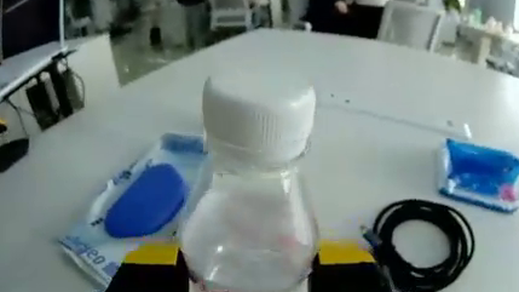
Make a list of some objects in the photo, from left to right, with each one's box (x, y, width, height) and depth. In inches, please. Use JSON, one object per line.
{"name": "blue tissue pack", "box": [57, 132, 155, 156], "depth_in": 9.7}
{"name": "blue white plastic packet", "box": [58, 133, 151, 155], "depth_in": 7.0}
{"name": "blue oval object", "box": [104, 164, 84, 75], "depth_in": 10.0}
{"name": "white chair", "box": [377, 0, 67, 52], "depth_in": 47.0}

